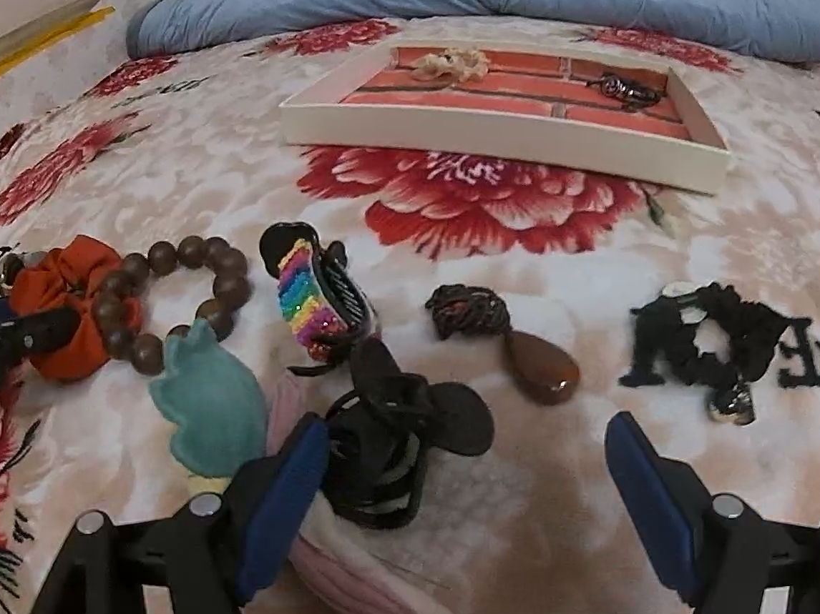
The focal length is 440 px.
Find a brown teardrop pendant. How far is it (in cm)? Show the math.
Location: (544, 372)
Edge pixels: (503, 352), (575, 388)
Span in pixels = √((575 - 503)² + (388 - 352)²) = 80 px
True span ≈ 3.1 cm
Distance = focal length × true span / span in pixels = 440 × 3.1 / 80 = 17.1 cm
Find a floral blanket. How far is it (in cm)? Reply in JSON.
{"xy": [203, 152], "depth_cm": 32.3}
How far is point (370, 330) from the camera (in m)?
0.163
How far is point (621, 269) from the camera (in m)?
0.213
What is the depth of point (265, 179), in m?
0.285
